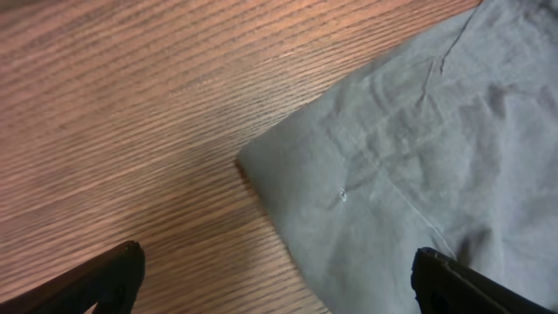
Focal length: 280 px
> Could you tell me how far apart the point at (419, 233) and the point at (361, 201) really are (meters)? No need to be exact.
0.04
> From the camera, how far is the point at (463, 199) (meters)? No need to be exact.
0.18
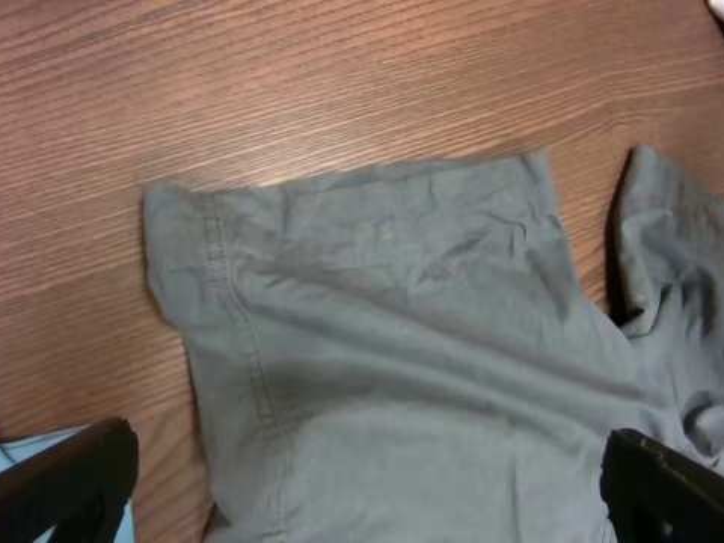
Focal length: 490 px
> Could you tell me how far apart the point at (122, 376) and the point at (700, 418) really are (meters)? No need to be exact.
0.42
> From the camera, how far is the point at (656, 468) (meters)? No need to be exact.
0.08
